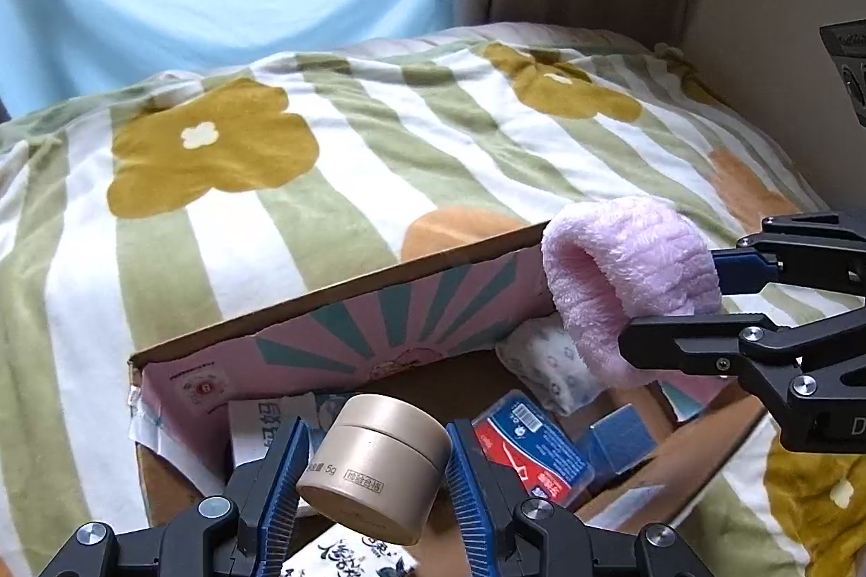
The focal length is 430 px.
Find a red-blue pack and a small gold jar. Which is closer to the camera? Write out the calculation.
Red-blue pack: pixel (536, 452), depth: about 22.7 cm
Small gold jar: pixel (374, 466), depth: about 9.1 cm
Compare the depths: 9.1 < 22.7
Closer to the camera: small gold jar
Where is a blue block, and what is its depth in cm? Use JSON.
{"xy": [622, 442], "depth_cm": 21.2}
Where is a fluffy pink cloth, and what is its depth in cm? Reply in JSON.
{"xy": [625, 273], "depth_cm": 12.3}
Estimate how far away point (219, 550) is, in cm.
6.9
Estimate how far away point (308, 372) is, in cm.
23.6
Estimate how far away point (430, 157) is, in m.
0.425
